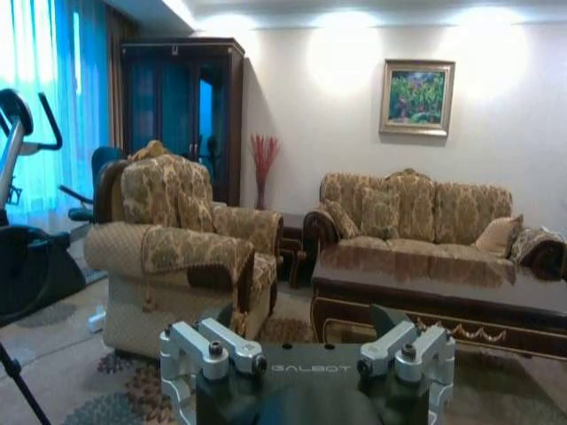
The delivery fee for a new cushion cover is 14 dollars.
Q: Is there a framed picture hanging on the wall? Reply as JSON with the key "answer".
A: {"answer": "yes"}
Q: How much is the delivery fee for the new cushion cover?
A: The delivery fee is 14 dollars.
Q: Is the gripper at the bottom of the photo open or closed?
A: It is open
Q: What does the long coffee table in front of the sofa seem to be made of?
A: It seems to be made of dark, polished wood.
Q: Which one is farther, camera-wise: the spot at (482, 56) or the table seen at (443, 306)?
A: Looks like the spot at (482, 56).
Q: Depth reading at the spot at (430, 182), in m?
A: I'd say 3.25 m.
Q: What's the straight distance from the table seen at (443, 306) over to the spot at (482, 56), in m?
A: Best guess: 2.76 m.
